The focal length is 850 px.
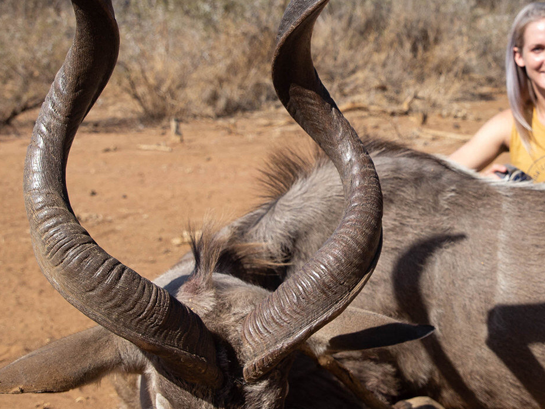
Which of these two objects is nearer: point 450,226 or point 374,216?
point 374,216

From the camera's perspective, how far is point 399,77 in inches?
482

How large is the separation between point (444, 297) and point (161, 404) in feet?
4.13

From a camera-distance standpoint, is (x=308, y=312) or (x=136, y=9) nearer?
(x=308, y=312)

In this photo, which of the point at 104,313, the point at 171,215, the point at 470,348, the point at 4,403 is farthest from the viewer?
the point at 171,215

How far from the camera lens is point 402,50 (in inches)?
487

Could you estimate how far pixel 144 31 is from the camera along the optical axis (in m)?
12.1

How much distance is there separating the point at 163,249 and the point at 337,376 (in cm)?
323

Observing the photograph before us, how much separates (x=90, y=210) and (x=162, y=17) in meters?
5.67

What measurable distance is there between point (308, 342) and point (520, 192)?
1360mm

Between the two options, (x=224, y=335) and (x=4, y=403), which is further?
(x=4, y=403)

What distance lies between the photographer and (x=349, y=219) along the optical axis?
2493 millimetres

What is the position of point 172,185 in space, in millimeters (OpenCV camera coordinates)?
(-857, -181, 7955)

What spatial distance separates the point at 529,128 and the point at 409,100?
24.4 ft

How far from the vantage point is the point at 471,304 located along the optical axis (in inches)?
132

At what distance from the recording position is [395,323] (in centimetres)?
275

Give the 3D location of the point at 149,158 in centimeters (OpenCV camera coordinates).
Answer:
(-124, -49, 929)

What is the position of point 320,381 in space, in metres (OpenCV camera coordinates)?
(0.19, 0.67, 3.34)

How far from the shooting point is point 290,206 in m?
3.38

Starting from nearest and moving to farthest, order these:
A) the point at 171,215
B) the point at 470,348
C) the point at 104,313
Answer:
1. the point at 104,313
2. the point at 470,348
3. the point at 171,215

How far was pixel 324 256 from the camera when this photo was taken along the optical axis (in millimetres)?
2440

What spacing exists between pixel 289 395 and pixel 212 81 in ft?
29.8

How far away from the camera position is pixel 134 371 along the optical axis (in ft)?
9.03
